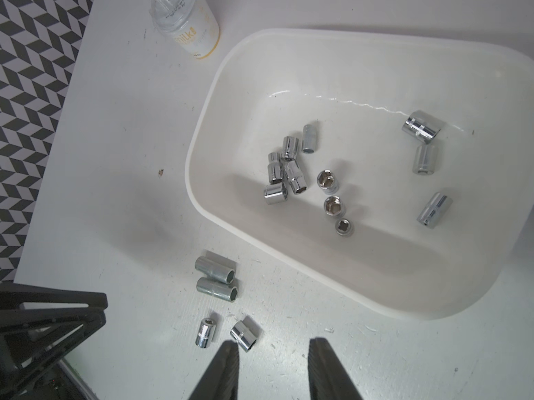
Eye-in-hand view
Input: Homework: in the wrist camera image, how far above or below the gripper axis is the short chrome steel socket at pixel 293,172? [millimetres] A rough figure will do. Don't use digits.
Output: eighteen millimetres up
Input: Quick one: depth of the short chrome steel socket at pixel 293,172? [millimetres] A rough figure will do. Don't use digits.
Output: two hundred thirty-two millimetres
Input: What's the lateral misalignment of the short chrome steel socket at pixel 293,172 relative to the jaws? [millimetres] A rough figure will do. Don't use digits.
Output: thirty-six millimetres to the right
